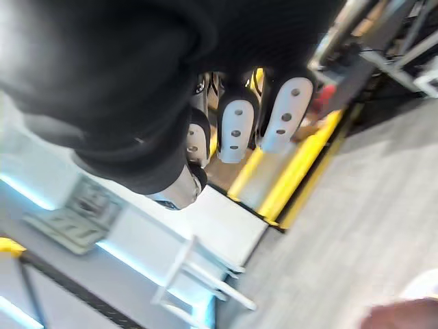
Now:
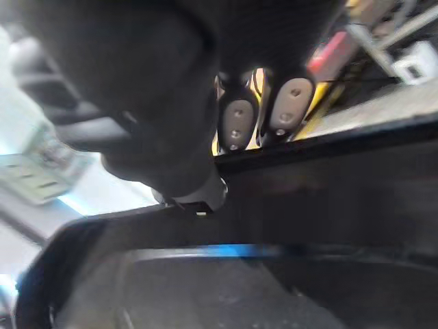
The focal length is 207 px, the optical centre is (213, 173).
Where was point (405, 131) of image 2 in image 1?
moved
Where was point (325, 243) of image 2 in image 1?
out of view
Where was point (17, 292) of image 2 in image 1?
out of view
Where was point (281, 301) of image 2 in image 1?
out of view
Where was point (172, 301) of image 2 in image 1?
out of view
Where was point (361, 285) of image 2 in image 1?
out of view
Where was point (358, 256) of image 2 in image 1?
out of view
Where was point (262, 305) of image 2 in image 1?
out of view
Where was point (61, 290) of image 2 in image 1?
out of view
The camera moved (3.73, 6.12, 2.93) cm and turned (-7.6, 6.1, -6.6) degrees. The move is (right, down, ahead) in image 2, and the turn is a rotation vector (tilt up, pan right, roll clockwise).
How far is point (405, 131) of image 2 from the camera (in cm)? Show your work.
In image 1: it moved, so can't triangulate
Depth by eye ≈ 9.0 cm
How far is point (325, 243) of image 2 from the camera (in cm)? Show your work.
In image 1: out of view, so can't triangulate
Depth by eye ≈ 10.0 cm
